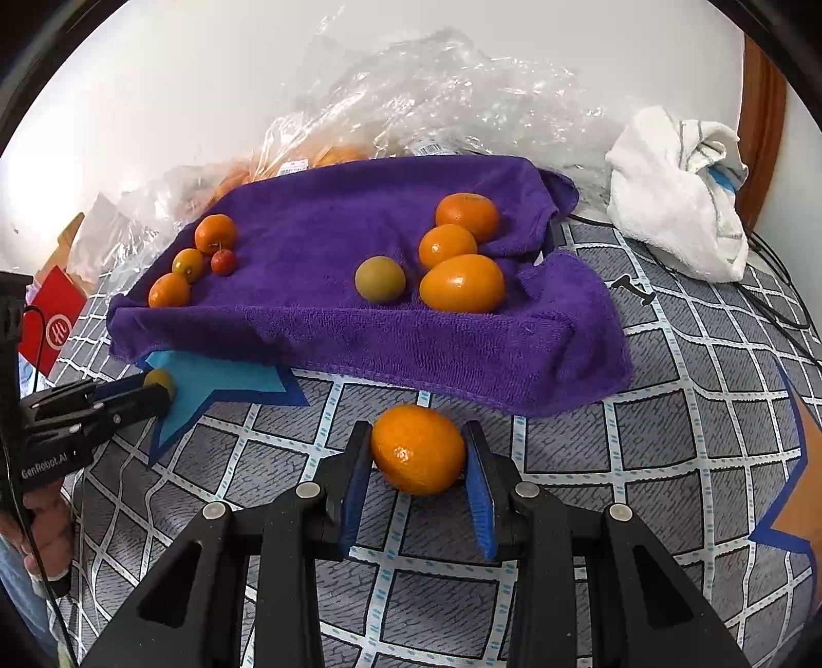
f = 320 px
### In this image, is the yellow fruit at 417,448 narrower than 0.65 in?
No

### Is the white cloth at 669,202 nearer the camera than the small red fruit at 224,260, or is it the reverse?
white cloth

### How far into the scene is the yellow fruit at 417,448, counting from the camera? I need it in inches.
3.9

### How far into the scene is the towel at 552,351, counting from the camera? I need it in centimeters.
11.1

